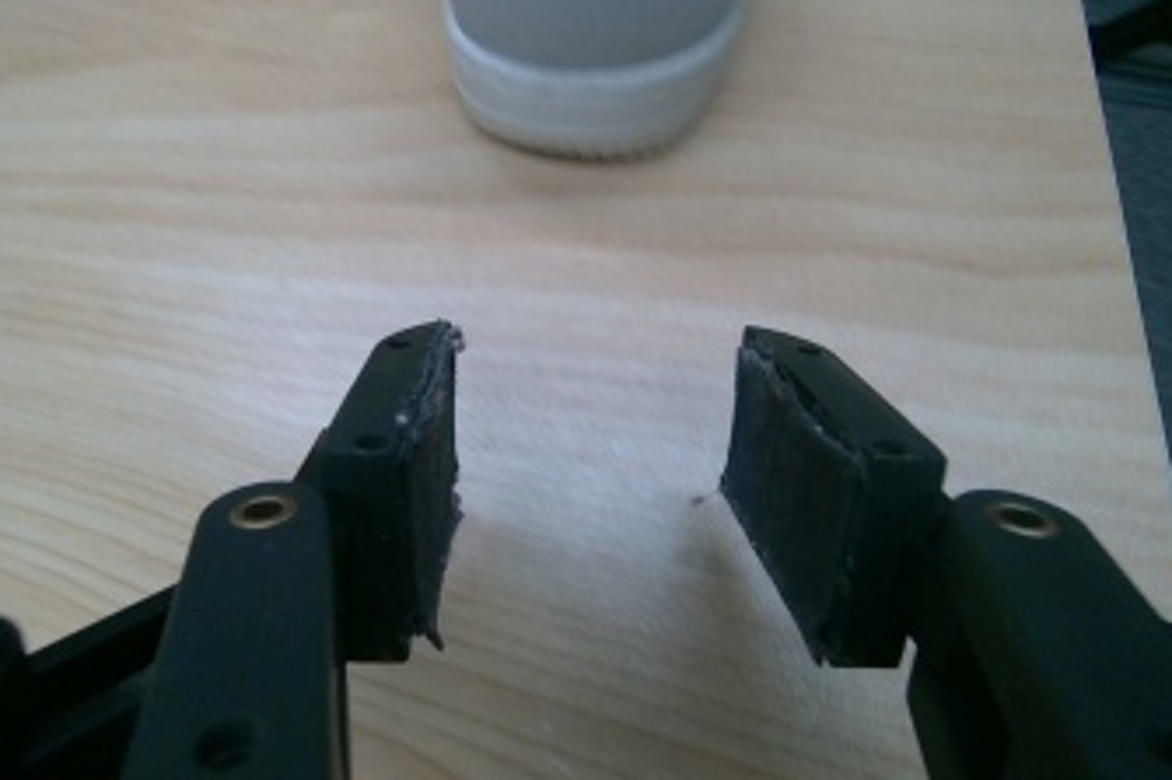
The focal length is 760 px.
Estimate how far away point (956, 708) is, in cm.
6.4
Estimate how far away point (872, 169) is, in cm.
15.4
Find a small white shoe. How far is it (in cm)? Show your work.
Location: (592, 22)
Endpoints: (453, 48), (732, 48)
Span in pixels = 732 - 453 = 279 px
True span: about 5.4 cm
Distance = focal length * true span / span in pixels = 760 * 5.4 / 279 = 14.7 cm
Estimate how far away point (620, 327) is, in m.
0.138
